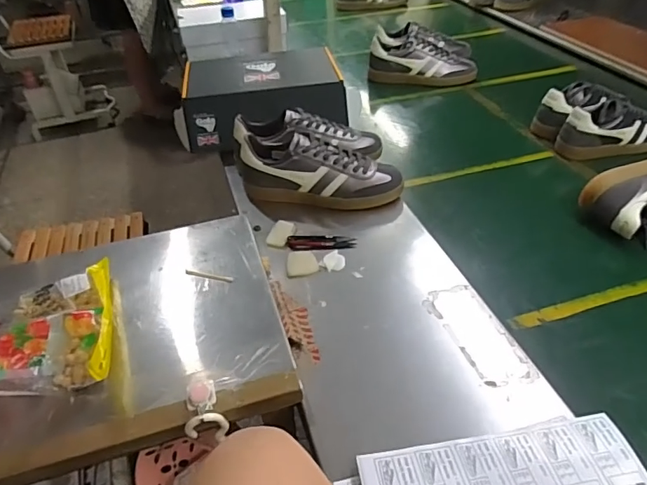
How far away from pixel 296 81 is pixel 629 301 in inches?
27.12

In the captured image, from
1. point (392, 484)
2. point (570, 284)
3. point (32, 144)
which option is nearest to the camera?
point (392, 484)

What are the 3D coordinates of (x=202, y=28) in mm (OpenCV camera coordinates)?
(-317, -562, 1236)

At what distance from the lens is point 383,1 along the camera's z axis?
5.731 ft

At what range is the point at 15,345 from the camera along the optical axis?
18.81 inches

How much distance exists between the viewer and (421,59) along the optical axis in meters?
1.19

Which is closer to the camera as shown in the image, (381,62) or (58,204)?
(381,62)

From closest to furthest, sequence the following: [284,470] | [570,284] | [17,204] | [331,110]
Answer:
[284,470] → [570,284] → [331,110] → [17,204]

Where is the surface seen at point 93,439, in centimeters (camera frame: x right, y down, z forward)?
(-22.7, 19.4, 46.4)

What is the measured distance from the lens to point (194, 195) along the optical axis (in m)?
2.10

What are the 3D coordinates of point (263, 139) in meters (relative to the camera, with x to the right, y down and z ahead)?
(-0.105, -0.178, 0.817)

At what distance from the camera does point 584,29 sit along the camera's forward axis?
4.786 ft

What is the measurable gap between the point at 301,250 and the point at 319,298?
0.10 meters

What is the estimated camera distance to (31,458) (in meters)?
0.45

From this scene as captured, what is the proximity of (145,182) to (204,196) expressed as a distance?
28.1 cm

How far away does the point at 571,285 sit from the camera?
67.2cm

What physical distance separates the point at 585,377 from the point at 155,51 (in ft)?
7.96

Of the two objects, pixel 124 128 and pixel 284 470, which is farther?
pixel 124 128

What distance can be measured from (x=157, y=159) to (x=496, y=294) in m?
1.94

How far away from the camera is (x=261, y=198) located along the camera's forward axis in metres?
0.79

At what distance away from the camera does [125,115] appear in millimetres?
2615

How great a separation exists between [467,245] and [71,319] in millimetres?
552

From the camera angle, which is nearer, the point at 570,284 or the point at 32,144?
the point at 570,284
